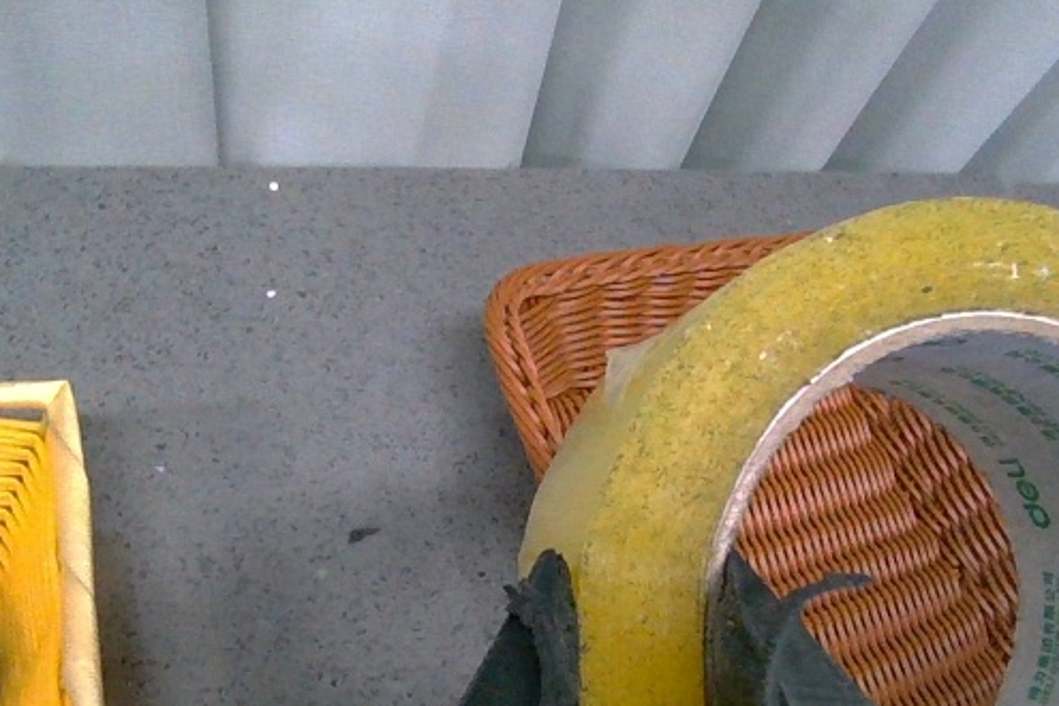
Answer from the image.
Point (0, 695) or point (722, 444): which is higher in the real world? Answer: point (722, 444)
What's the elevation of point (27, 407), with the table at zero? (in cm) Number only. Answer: 6.5
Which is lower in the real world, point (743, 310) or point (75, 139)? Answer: point (75, 139)
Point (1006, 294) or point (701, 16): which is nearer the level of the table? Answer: point (701, 16)
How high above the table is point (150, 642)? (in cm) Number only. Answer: 0.0
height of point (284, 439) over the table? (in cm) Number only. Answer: 0.0
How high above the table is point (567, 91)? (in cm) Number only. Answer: 4.0
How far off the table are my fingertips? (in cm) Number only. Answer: 23.4
